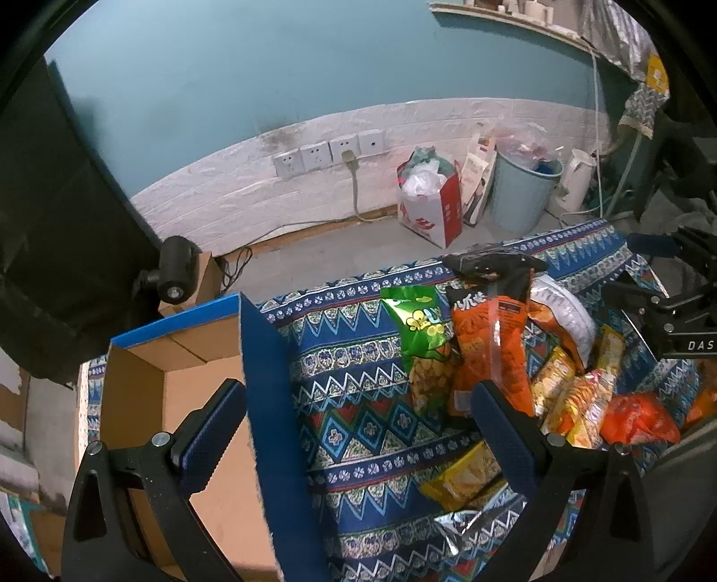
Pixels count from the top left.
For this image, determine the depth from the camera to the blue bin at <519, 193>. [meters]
About 0.703 meters.
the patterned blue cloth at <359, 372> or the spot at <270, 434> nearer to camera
The spot at <270, 434>.
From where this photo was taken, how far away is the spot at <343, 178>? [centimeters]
About 80.3 centimeters.
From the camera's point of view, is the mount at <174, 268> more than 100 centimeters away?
Nope.
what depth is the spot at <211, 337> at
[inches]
About 11.1 inches.
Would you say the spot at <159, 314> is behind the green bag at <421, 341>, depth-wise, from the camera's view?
Yep.
